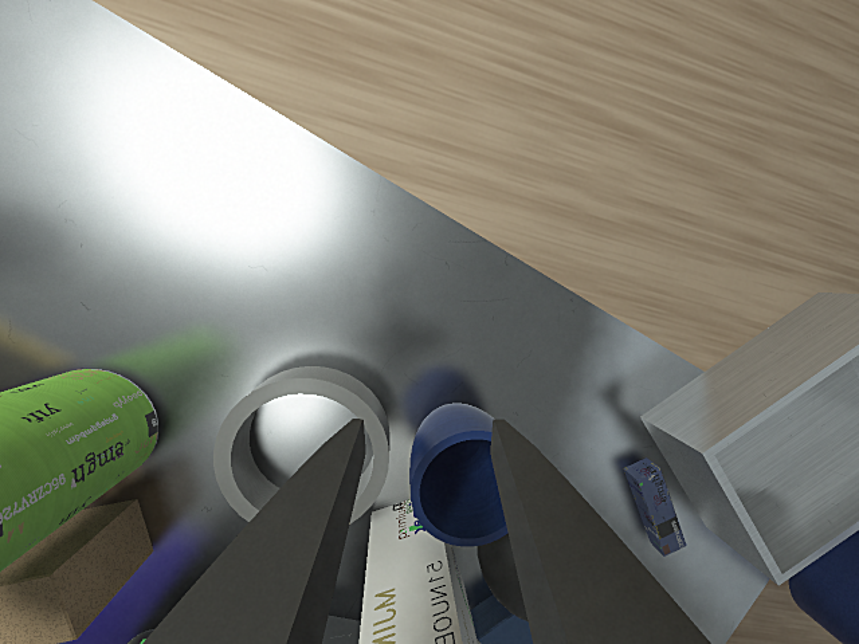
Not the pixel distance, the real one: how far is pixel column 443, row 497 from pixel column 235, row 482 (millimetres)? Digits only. 114
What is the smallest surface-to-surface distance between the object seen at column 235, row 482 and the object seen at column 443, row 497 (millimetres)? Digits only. 12
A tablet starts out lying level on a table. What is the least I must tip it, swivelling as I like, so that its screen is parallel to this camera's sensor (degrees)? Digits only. 10
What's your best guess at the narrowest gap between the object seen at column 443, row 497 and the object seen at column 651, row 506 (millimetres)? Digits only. 94
